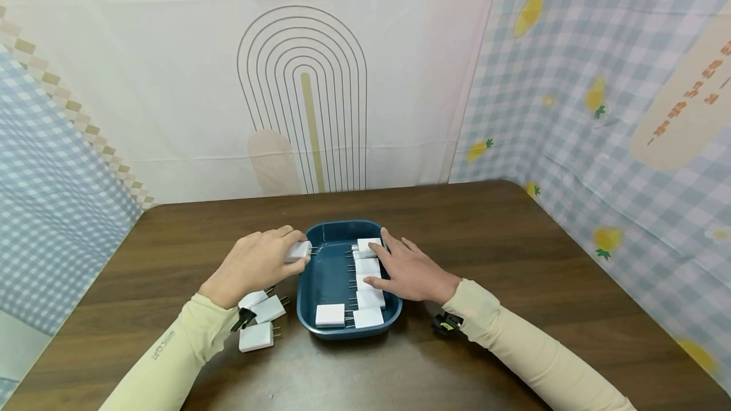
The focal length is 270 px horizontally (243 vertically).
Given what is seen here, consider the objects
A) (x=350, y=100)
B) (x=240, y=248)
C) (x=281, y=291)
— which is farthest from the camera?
(x=350, y=100)

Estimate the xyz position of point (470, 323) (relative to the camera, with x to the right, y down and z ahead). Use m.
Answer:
(0.145, 0.177, 0.369)

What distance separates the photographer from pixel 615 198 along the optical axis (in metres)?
0.491

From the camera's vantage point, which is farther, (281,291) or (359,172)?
(359,172)

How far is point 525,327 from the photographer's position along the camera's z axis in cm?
36.2

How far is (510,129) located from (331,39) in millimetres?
487

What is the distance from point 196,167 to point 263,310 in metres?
0.411

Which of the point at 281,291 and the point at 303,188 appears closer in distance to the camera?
the point at 281,291

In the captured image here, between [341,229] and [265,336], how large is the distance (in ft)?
0.943

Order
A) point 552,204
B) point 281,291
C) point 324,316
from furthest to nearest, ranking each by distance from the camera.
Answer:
point 552,204 → point 281,291 → point 324,316

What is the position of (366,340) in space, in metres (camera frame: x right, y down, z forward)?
(0.004, 0.242, 0.442)

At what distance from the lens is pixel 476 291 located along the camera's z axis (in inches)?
14.94

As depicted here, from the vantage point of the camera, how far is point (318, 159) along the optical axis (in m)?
0.660

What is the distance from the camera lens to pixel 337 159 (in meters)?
0.676

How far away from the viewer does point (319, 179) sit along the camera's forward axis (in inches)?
27.70

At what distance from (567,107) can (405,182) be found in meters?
0.399

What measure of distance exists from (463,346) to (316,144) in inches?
20.61

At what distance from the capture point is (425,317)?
470 mm

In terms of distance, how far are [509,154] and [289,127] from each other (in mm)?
582

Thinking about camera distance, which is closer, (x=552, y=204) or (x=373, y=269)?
(x=373, y=269)

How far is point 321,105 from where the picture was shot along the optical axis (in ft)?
1.860

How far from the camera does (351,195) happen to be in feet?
2.412

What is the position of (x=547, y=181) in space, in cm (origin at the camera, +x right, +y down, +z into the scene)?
(44.8, -6.5, 66.3)
